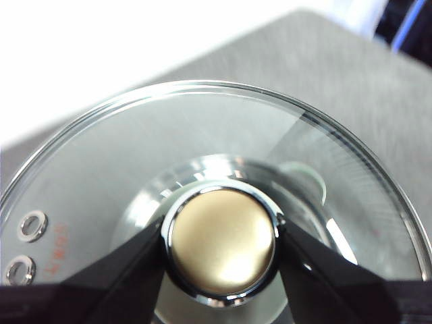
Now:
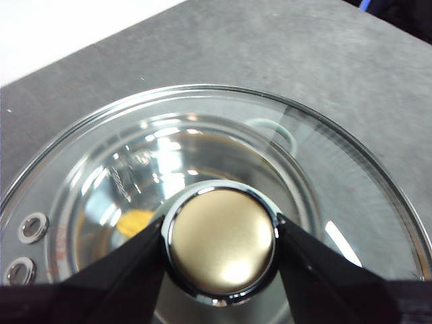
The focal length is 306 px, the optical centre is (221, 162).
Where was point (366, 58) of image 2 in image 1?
[397, 101]
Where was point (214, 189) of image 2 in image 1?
moved
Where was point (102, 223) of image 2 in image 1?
hidden
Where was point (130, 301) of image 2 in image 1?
on the gripper
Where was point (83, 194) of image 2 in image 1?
hidden
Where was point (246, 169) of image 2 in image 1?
hidden
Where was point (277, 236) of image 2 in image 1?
moved
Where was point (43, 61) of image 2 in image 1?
[99, 94]
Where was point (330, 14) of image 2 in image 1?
[363, 55]
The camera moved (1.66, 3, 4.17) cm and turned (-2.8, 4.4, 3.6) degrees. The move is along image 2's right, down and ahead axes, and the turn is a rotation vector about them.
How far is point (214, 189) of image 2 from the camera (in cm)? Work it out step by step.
In image 1: it moved, so can't triangulate
Estimated depth ≈ 11.6 cm
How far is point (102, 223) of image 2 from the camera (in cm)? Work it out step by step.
In image 1: hidden, so can't triangulate
Estimated depth ≈ 19.1 cm
